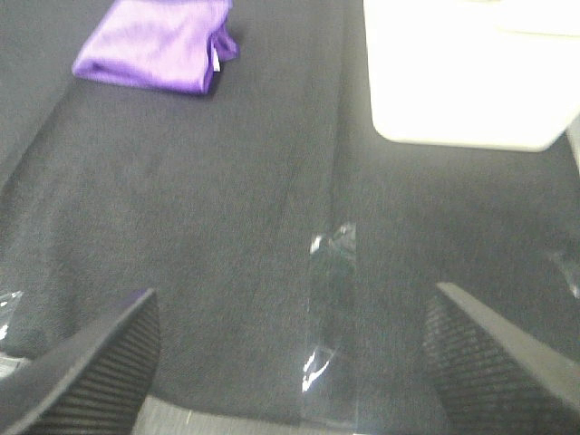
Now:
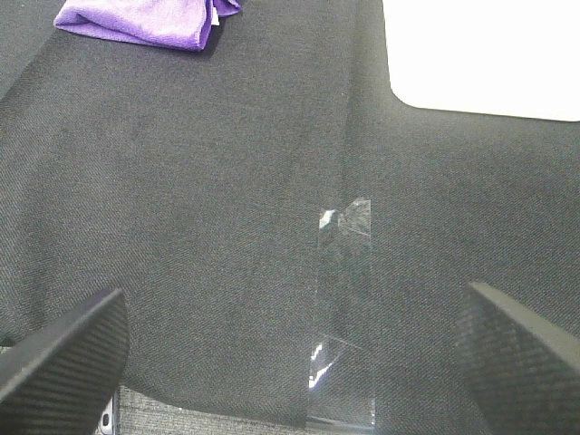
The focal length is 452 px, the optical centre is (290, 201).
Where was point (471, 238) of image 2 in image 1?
[443, 259]
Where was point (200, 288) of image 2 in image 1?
[209, 308]
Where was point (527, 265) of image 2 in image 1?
[492, 281]
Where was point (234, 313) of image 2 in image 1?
[238, 329]
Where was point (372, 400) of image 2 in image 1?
[355, 401]
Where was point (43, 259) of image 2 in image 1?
[74, 286]
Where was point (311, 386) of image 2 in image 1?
[304, 390]
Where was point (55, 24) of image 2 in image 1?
[74, 73]
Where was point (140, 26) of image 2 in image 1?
[149, 73]
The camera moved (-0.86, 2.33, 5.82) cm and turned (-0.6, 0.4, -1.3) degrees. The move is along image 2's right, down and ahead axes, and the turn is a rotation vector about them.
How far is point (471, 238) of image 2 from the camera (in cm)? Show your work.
Same point in image 1: (443, 259)
Lens distortion: small
Corrected for the turn = (443, 259) rotated by (0.6, -0.4, 1.3) degrees = (438, 257)
Parallax in x = 438 − 471 = -33 px
Pixels from centre = 438 − 290 = 148 px
Depth = (focal length × move right − pixels from centre × move ahead) / parallax = (452 × (-0.86) − 148 × 5.82) / (-33) = (-388.72 − 861.36) / (-33) = -1250.08 / (-33) = 37.9 cm
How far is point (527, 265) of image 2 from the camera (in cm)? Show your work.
Same point in image 1: (492, 281)
Lens distortion: small
Corrected for the turn = (492, 281) rotated by (0.6, -0.4, 1.3) degrees = (486, 280)
Parallax in x = 486 − 527 = -41 px
Pixels from centre = 486 − 290 = 196 px
Depth = (focal length × move right − pixels from centre × move ahead) / parallax = (452 × (-0.86) − 196 × 5.82) / (-41) = (-388.72 − 1140.72) / (-41) = -1529.44 / (-41) = 37.3 cm
